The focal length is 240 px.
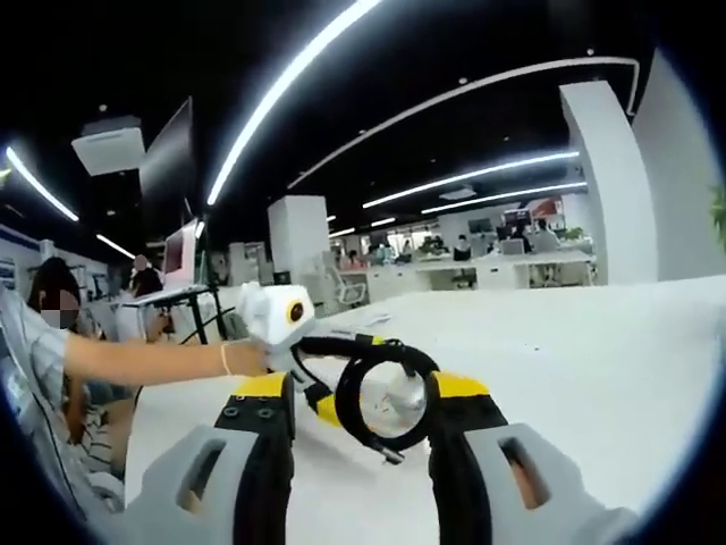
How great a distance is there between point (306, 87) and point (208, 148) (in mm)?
1682

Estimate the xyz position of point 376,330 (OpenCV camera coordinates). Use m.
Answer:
(0.038, 0.157, 0.612)

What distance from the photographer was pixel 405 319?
0.688 m

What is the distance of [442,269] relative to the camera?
8.590 ft

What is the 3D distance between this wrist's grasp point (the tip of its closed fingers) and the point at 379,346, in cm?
5.3

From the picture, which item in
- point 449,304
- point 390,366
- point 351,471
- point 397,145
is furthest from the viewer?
point 397,145

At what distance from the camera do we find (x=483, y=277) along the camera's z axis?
82.93 inches

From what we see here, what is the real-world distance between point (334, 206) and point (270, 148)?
2.305 m

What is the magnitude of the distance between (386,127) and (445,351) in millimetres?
3265

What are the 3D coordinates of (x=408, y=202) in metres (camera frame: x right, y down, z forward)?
(1.073, -1.545, 5.189)

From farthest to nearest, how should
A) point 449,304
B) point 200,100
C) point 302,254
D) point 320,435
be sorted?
point 302,254
point 200,100
point 449,304
point 320,435

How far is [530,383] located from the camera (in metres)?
0.236

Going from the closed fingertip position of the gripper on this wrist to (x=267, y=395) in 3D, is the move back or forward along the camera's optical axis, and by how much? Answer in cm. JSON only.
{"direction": "back", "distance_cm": 5.0}

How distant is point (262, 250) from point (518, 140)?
5633mm

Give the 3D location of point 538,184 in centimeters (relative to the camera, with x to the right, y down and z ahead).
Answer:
(371.4, -181.6, 376.0)

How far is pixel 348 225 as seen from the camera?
5303 mm

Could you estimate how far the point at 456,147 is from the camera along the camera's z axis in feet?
11.466

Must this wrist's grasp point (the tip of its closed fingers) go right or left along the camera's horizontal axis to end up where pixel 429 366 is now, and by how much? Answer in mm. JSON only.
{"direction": "right", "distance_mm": 46}

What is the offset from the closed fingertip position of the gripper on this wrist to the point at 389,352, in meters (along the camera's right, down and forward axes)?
(0.011, 0.009, 0.051)

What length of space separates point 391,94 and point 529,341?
2.895 m

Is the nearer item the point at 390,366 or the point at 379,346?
the point at 379,346

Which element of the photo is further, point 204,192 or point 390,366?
point 204,192

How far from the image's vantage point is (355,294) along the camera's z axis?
3.337 meters

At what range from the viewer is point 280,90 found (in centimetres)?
163.1

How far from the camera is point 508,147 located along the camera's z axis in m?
3.161

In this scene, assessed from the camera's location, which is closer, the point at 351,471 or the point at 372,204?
the point at 351,471

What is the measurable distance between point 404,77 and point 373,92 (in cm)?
42.2
